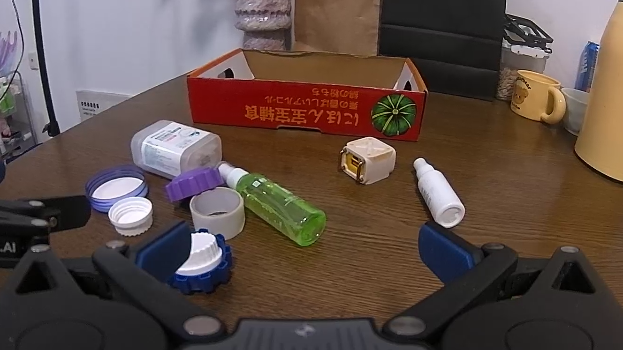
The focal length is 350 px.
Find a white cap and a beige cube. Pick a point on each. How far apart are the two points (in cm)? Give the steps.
White cap: at (130, 214), depth ~ 27.6 cm
Beige cube: at (368, 160), depth ~ 34.5 cm
Difference in the image plane ~ 22.2 cm
Depth difference = 34.5 - 27.6 = 6.9 cm
Total distance = sqrt(difference in the image plane**2 + depth difference**2) = sqrt(22.2**2 + 6.9**2) = 23.2 cm
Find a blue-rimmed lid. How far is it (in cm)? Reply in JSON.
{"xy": [116, 185], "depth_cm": 33.1}
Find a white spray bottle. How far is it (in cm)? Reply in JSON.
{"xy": [439, 192], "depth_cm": 29.8}
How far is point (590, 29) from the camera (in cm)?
60.0
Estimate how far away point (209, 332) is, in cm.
5.4
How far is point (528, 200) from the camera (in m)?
0.33
